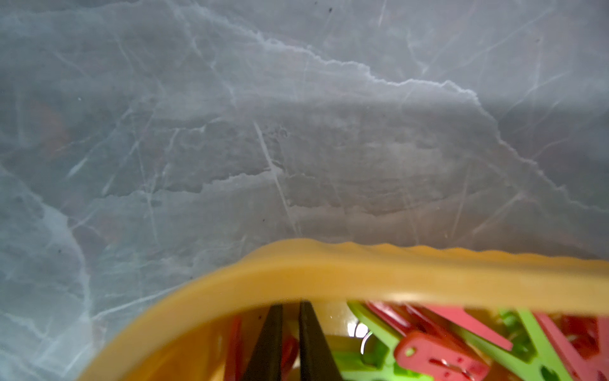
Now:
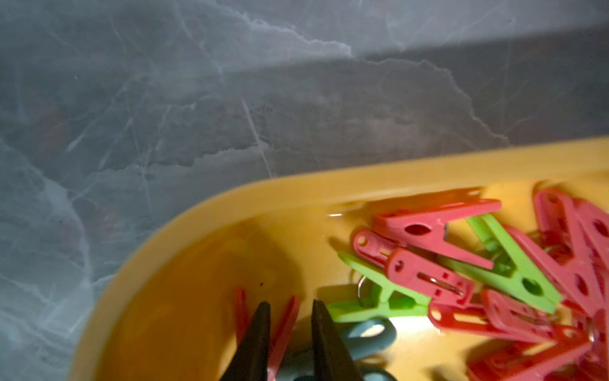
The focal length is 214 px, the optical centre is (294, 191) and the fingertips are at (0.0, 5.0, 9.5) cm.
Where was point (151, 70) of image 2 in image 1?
[158, 91]
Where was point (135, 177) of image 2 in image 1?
[141, 204]
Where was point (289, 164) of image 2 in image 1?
[304, 190]
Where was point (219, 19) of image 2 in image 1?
[231, 39]
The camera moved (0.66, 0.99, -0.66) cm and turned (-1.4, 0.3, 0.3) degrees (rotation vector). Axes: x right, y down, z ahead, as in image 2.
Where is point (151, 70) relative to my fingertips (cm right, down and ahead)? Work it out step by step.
Match in image 1: (158, 91)
Lens distortion: small
With the camera's turn undone = (158, 91) rotated by (1.4, -0.3, -0.3) degrees = (154, 85)
Disparity in y = 85 − 70 = 15 px
Pixels from centre = 85 − 191 = -106 px
Depth = (focal length × move down − pixels from centre × move ahead) ÷ disparity = (214 × 0.99 − (-106) × (-0.66)) ÷ 15 = (211.86 − 69.96) ÷ 15 = 141.9 ÷ 15 = 9.5 cm
Right of the camera ≈ -6.4 cm
Down from the camera ≈ -5.1 cm
From the fingertips = (right, down, depth) − fingertips = (-6.4, -5.1, 9.5) − (0.0, 5.0, 9.5) = (-6.4, -10.1, 0.0) cm
Between the fingers? no
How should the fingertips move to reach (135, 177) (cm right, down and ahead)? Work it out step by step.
Match in image 1: (141, 204)
Lens distortion: small, but non-square pixels can throw off triangulation
Estimated depth ≈ 10.3 cm
Right of the camera = (x − centre x) × depth ÷ focal length = (135 − 294) × 10.3 ÷ 214 = -7.7 cm
Down from the camera = (y − centre y) × depth ÷ focal length = (177 − 191) × 10.3 ÷ 214 = -0.7 cm
From the fingertips = (right, down, depth) − fingertips = (-7.7, -0.7, 10.3) − (0.0, 5.0, 9.5) = (-7.7, -5.7, 0.8) cm
Between the fingers? no
